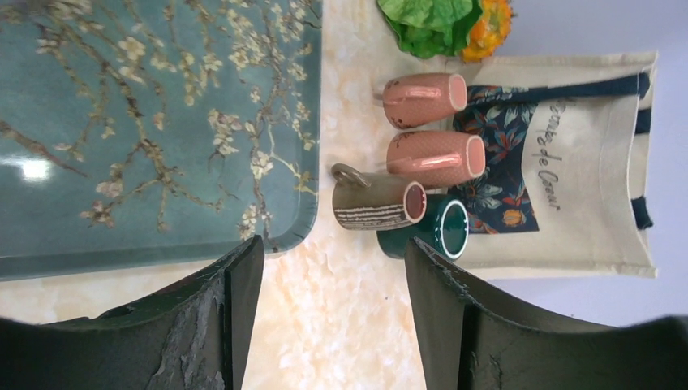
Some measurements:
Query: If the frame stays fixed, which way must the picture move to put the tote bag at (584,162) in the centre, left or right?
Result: left
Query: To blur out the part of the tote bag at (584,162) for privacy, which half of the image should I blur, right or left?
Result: right
